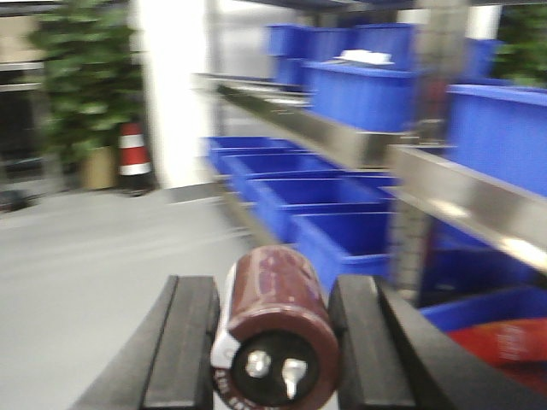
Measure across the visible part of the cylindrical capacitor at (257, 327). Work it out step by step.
Actual size ≈ 2.3 cm
Edge pixels: (218, 327), (330, 327)
Size in pixels = 330 - 218 = 112 px
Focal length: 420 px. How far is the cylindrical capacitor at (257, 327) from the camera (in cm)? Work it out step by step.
Distance from the camera = focal length × actual size / size in pixels = 420 × 2.3 / 112 = 8.6 cm
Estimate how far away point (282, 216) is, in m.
1.673
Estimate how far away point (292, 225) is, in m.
1.616
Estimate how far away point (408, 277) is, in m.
0.905
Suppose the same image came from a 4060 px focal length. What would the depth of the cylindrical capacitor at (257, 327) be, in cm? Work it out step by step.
Distance from the camera = focal length × actual size / size in pixels = 4060 × 2.3 / 112 = 83.4 cm
